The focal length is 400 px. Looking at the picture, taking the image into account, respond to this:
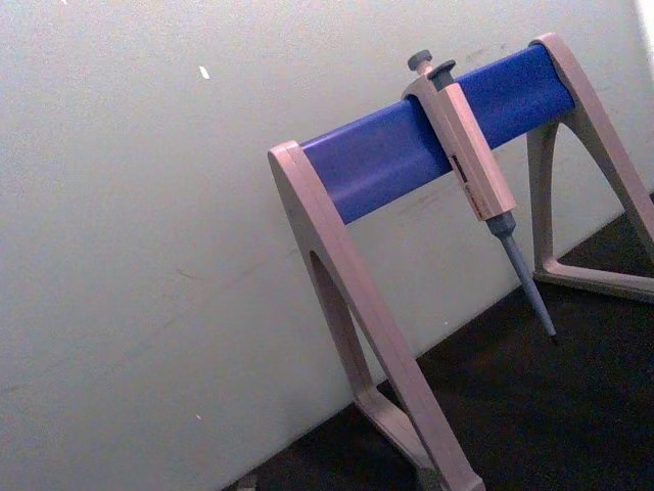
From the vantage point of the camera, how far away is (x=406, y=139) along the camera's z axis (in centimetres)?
22.6

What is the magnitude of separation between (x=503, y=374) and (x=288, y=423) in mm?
221

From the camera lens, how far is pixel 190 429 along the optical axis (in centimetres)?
39.3

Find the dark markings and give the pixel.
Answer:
[460, 170]

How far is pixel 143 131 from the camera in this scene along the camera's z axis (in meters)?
0.365

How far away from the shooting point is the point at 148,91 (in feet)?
1.196

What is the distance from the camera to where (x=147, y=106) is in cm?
36.5

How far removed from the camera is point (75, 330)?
0.356 metres

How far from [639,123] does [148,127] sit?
62.1 centimetres

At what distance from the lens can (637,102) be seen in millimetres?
544

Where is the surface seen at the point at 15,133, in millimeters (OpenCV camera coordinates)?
(-266, -90, 338)

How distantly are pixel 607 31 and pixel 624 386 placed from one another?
47.1 cm

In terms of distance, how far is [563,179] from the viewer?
20.29 inches

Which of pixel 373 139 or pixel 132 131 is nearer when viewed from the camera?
pixel 373 139

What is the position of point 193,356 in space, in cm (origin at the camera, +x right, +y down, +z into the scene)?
(-12.9, 11.2, 38.3)

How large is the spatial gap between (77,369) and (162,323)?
0.082 metres

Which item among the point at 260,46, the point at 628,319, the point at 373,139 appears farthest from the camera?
the point at 260,46
